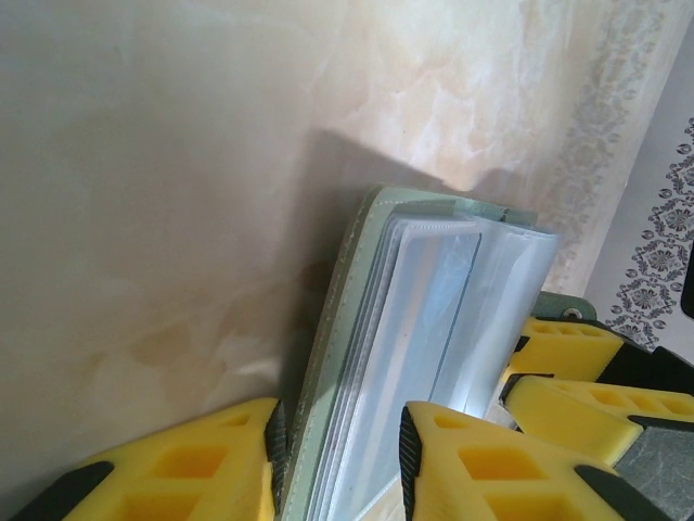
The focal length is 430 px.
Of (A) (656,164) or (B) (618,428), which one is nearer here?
(B) (618,428)

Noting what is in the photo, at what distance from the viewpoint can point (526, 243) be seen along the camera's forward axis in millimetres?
166

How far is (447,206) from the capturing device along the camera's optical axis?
0.12 meters

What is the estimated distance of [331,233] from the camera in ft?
0.31

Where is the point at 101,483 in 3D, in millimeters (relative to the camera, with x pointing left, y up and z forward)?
(33, -30, 58)

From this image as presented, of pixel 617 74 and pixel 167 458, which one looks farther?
pixel 617 74

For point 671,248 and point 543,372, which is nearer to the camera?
point 543,372

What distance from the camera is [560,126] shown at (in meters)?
0.21

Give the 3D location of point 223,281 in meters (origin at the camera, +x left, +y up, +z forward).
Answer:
(0.020, -0.003, 0.074)

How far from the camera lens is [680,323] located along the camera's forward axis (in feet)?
1.95

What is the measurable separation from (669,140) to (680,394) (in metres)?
0.56

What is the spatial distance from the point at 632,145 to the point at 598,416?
17.34 inches

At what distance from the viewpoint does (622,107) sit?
13.21 inches

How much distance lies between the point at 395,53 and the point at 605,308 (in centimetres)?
69.5

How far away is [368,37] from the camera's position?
0.08 meters

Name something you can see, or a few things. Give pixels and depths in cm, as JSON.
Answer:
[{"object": "grey-green cover", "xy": [335, 326], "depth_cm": 8.9}]

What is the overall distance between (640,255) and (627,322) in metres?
0.10

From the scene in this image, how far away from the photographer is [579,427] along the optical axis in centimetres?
14.2
